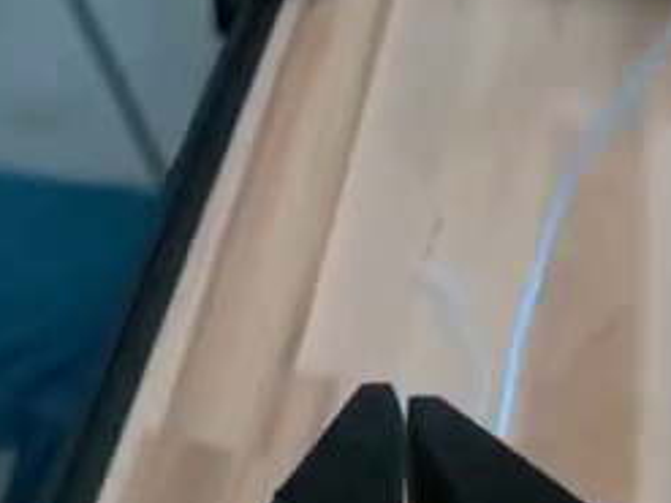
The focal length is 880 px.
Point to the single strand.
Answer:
(503, 395)

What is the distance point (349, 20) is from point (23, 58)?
3.622 feet

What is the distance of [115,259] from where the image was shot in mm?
514

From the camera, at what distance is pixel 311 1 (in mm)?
442

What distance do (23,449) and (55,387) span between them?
4.6cm

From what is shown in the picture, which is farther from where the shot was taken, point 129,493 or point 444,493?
point 129,493

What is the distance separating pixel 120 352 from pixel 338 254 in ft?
0.312

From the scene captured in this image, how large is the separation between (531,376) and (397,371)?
0.168ft

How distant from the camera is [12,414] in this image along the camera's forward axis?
496mm

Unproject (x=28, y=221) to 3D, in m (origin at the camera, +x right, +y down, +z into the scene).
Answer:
(-0.183, -0.017, 0.521)

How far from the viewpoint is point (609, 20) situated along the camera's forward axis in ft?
1.484

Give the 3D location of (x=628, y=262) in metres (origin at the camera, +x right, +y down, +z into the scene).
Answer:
(0.122, 0.005, 0.369)

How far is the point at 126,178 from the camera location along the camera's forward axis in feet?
4.228

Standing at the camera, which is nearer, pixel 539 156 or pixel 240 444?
pixel 240 444

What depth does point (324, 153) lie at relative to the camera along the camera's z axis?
0.389m

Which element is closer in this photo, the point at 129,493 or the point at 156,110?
the point at 129,493

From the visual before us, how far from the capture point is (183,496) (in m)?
0.299

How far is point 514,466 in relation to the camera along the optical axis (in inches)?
3.25
